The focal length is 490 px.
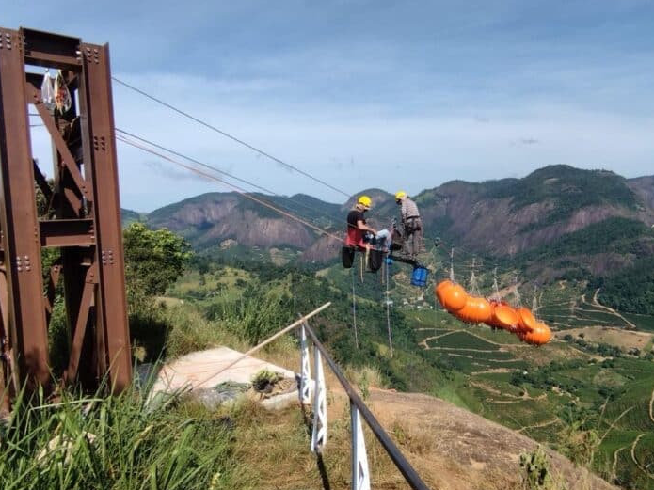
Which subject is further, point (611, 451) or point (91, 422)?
point (611, 451)

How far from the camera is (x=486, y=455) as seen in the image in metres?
5.38

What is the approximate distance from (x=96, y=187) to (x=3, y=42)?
1.49 meters

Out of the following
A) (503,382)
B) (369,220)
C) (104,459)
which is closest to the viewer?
(104,459)

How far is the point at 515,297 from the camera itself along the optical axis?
10.3 meters

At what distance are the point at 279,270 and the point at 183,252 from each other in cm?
4284

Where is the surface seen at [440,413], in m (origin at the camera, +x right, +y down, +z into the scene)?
(1.60, 2.37, 6.77)

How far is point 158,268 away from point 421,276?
29.3 feet

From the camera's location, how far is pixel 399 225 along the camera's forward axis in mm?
8737

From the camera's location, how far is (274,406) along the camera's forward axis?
19.6 ft

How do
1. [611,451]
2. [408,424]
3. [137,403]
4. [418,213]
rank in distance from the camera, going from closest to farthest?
[137,403], [408,424], [418,213], [611,451]

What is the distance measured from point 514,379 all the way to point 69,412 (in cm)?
6574

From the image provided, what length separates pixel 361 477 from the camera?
2.82m

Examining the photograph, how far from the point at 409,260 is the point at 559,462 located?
3816mm

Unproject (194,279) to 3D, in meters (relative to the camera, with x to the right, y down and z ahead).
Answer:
(-14.64, 3.87, 54.04)

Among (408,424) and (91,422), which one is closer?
(91,422)

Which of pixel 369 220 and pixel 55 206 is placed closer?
pixel 55 206

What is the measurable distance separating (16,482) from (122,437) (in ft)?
3.40

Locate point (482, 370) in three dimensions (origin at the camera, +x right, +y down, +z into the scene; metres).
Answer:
(21.61, 17.43, 67.11)

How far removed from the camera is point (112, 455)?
3036 millimetres

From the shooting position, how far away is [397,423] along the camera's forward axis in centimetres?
536

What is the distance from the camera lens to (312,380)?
687 centimetres

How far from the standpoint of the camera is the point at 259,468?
13.9 feet
